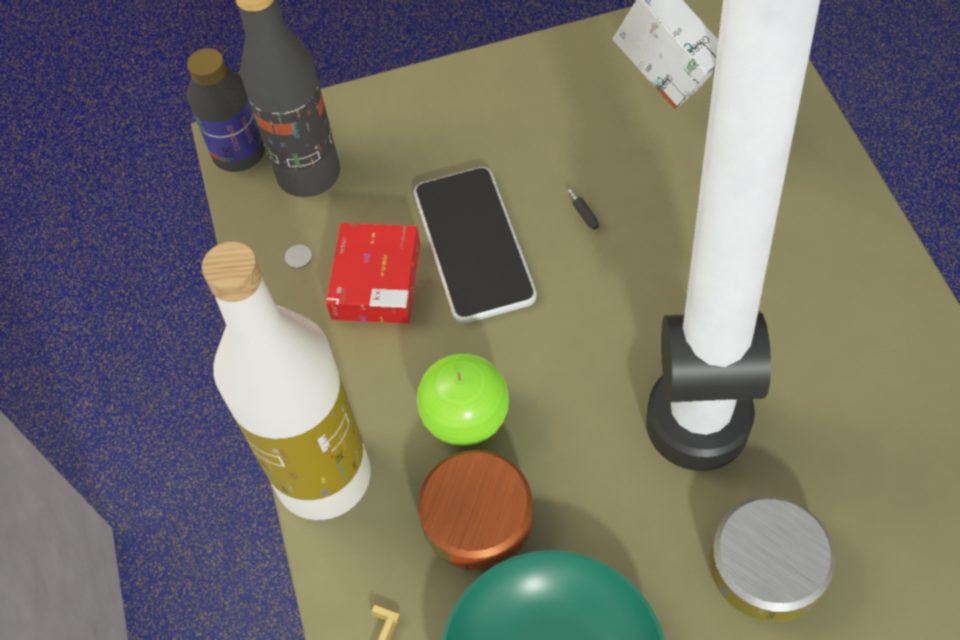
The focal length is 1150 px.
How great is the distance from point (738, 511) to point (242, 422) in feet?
1.176

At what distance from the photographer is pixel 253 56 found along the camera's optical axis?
906 millimetres

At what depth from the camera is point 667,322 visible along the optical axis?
79.5 centimetres

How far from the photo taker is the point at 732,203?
661 mm

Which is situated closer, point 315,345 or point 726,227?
point 726,227

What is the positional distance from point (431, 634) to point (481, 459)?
132mm

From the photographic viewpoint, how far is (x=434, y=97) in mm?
1094

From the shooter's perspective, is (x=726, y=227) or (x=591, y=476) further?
(x=591, y=476)

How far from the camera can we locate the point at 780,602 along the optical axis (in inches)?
31.39

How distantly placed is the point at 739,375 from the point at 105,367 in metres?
1.402

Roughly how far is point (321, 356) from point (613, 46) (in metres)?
0.530

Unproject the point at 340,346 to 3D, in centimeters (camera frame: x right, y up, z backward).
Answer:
(-11.6, -2.2, -96.1)

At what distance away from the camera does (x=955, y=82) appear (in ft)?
7.004

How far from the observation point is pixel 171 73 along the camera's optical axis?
225.9 cm

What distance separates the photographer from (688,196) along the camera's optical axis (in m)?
1.019

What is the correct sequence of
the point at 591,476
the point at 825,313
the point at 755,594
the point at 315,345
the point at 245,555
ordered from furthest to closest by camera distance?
the point at 245,555, the point at 825,313, the point at 591,476, the point at 755,594, the point at 315,345

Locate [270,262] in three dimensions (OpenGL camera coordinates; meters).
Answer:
(-0.183, 0.050, -1.008)
